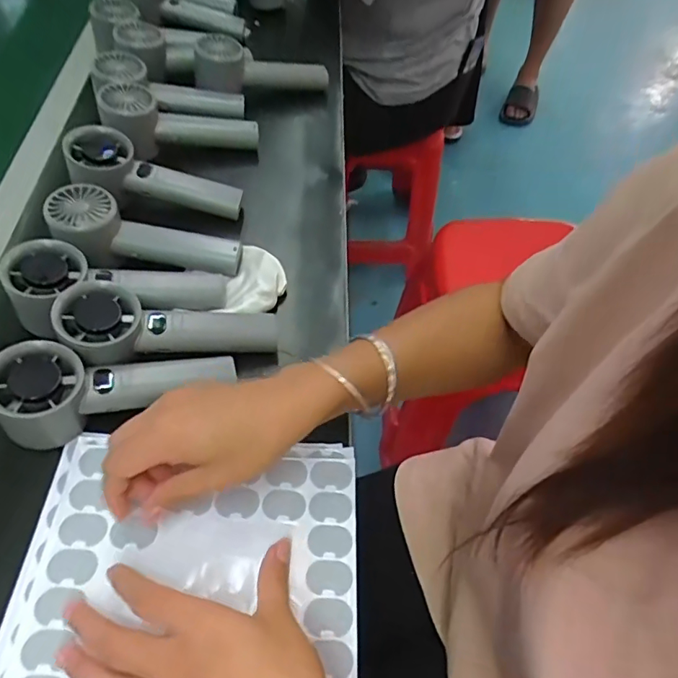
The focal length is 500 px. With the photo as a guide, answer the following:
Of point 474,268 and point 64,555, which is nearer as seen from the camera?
point 64,555

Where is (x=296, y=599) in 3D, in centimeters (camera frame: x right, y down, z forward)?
(-2.6, 16.3, 31.0)

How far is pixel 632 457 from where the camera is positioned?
0.698 feet

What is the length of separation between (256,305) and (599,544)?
0.982 ft

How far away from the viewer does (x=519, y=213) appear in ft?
8.075

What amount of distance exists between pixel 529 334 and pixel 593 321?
90 millimetres

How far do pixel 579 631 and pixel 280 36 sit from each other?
0.909 metres

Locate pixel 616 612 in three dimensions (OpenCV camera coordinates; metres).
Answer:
(0.122, 0.121, 0.220)

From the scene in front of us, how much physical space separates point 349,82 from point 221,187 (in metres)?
0.698

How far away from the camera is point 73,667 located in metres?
0.270

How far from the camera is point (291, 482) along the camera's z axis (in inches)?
13.87

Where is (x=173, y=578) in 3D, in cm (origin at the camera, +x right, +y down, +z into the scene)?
(-10.6, 15.2, 31.7)

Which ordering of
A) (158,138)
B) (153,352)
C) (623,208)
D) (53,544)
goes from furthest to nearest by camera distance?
1. (158,138)
2. (153,352)
3. (53,544)
4. (623,208)

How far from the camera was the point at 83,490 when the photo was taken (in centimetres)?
33.8

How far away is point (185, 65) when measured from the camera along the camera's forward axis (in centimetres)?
60.0

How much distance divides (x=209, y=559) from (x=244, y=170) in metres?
0.408

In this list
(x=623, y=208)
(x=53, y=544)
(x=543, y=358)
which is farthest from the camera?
(x=53, y=544)

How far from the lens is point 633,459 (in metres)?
0.212

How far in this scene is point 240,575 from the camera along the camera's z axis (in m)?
0.321

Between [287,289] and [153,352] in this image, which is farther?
[287,289]

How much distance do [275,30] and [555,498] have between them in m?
0.861

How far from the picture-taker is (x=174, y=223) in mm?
499
